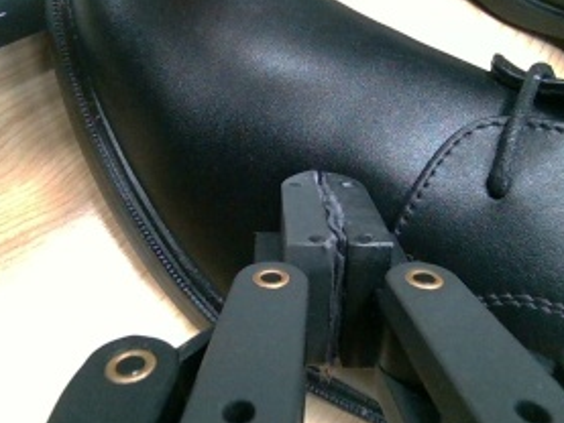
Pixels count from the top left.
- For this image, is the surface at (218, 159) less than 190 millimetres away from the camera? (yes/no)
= Yes.
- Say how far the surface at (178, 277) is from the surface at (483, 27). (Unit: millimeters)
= 247
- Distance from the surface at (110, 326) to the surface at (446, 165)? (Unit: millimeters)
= 100
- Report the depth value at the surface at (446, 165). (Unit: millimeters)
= 95
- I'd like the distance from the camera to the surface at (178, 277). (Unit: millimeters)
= 115
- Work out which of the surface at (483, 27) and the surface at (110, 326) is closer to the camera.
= surface at (110, 326)
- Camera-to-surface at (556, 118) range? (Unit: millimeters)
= 95
